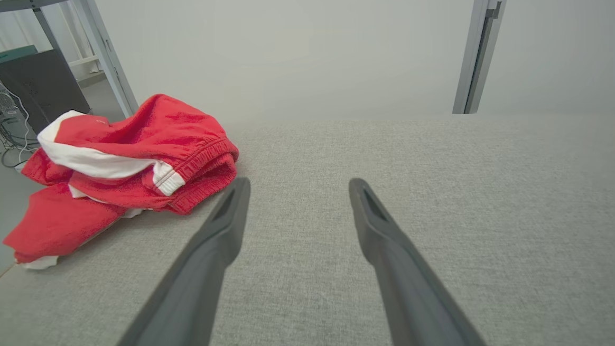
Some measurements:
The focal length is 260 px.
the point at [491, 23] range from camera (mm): 567
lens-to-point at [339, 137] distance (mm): 367
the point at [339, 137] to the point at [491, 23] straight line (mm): 516
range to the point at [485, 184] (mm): 246
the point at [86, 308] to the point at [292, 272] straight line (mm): 166
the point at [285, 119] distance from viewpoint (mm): 793
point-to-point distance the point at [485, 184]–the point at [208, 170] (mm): 278
